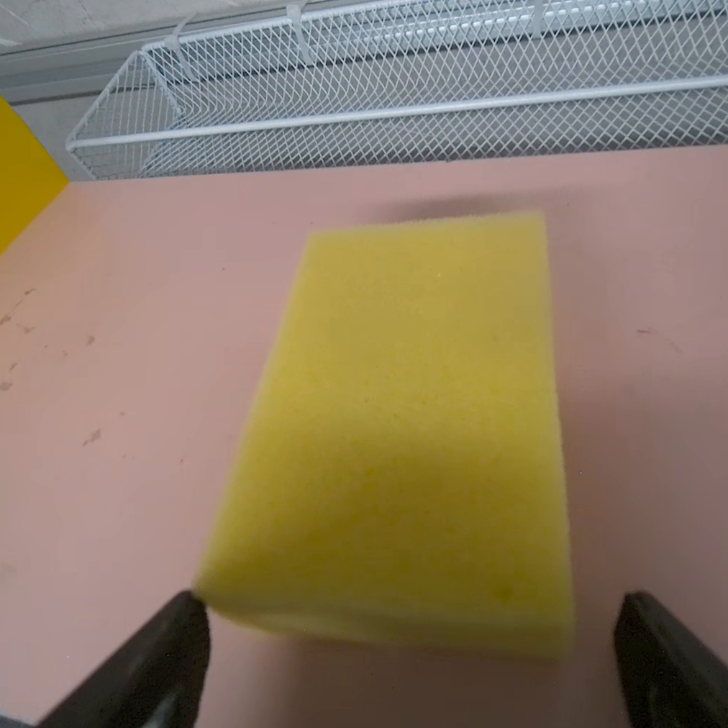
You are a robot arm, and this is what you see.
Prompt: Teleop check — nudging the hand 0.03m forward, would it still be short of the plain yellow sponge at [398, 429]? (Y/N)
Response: N

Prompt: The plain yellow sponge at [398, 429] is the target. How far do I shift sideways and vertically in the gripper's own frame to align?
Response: 0.005m to the left; 0.028m up

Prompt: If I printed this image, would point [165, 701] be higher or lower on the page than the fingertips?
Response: lower

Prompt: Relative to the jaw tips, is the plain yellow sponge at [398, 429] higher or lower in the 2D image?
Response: higher

